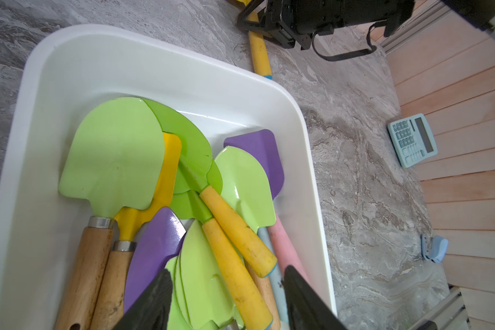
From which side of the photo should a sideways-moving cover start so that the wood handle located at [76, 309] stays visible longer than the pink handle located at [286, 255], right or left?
right
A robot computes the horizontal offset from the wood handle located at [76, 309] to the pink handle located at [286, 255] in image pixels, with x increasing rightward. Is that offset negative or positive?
positive
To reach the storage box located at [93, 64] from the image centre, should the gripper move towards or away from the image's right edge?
away from
